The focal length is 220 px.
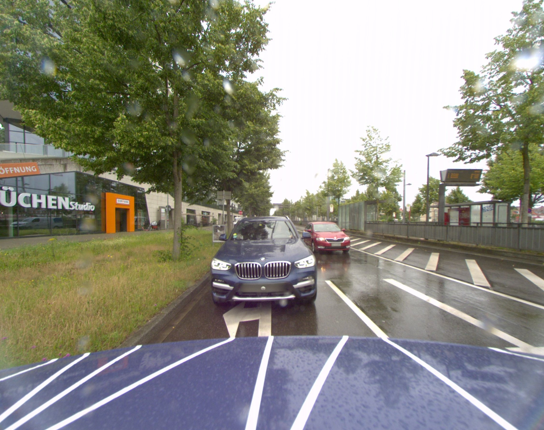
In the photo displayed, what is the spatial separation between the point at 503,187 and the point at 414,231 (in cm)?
1256

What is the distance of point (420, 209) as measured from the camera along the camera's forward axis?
4666cm

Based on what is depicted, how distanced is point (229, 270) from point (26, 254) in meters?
10.2

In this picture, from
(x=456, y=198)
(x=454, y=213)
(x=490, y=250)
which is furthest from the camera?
(x=456, y=198)

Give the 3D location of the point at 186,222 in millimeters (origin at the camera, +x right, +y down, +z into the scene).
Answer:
(-16620, 1533, 42913)

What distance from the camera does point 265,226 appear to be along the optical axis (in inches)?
207

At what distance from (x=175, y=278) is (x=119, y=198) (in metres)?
22.5

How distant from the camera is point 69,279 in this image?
504cm

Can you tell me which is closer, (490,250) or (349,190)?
(490,250)

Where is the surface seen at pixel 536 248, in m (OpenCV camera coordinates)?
(8.06, 1.03, 6.71)

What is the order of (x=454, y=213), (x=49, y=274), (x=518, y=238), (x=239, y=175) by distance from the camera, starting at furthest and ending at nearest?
1. (x=454, y=213)
2. (x=239, y=175)
3. (x=518, y=238)
4. (x=49, y=274)

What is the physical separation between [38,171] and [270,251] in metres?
20.3

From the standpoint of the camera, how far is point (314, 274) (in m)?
3.64

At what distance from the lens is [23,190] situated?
14660mm

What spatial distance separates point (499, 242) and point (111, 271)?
12.4m

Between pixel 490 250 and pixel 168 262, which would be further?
pixel 490 250

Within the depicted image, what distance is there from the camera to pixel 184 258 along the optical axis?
24.1ft

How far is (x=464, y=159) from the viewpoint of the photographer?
9173mm

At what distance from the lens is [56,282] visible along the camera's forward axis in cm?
490

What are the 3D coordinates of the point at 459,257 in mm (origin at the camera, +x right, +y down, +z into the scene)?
(7287, 1652, 8527)

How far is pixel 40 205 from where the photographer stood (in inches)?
618

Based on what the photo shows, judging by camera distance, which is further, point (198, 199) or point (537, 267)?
point (198, 199)

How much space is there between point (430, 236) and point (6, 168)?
82.1 feet
